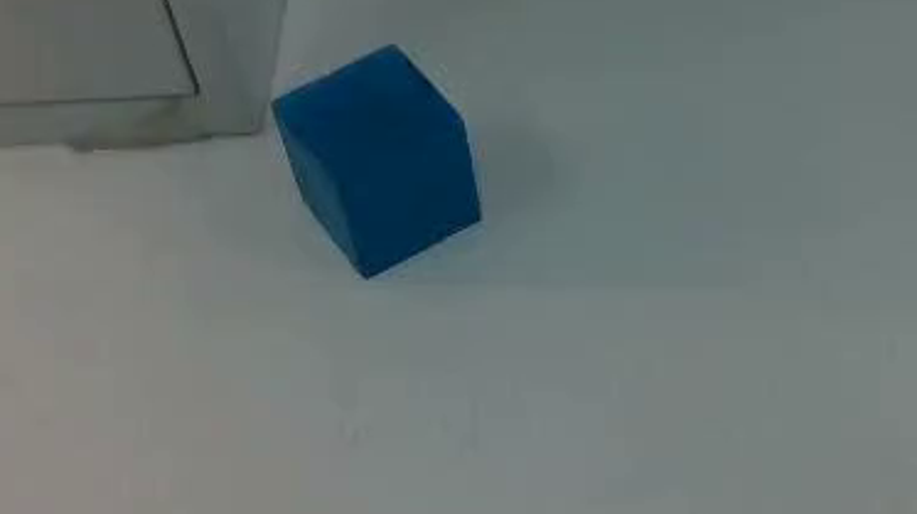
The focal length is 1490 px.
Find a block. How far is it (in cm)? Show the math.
Position in the image: (382, 161)
Endpoints: (338, 69), (427, 247)
Size in the image = √((427 - 338)² + (247 - 69)²) = 199 px
Real size ≈ 6.8 cm
Distance from the camera = focal length × real size / size in the image = 1490 × 6.8 / 199 = 50.9 cm
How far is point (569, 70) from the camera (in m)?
0.592
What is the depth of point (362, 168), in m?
0.492
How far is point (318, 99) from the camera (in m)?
0.510
